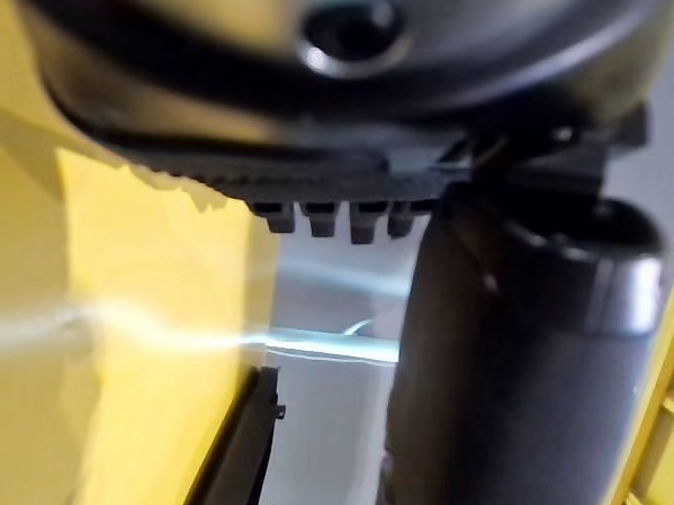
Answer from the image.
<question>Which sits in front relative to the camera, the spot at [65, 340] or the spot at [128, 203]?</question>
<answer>the spot at [65, 340]</answer>
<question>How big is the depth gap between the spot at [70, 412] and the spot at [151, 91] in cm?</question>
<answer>~5 cm</answer>
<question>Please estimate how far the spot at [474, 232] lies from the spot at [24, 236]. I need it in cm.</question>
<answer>~9 cm</answer>
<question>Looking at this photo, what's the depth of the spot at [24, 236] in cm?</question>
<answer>~7 cm</answer>
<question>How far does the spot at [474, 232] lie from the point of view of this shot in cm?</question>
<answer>~5 cm</answer>
